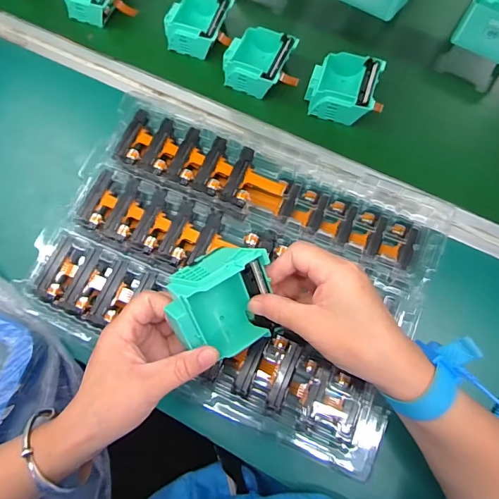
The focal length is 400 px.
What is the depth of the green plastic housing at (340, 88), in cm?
49.3
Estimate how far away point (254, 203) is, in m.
0.40
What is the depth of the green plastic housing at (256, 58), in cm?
50.9
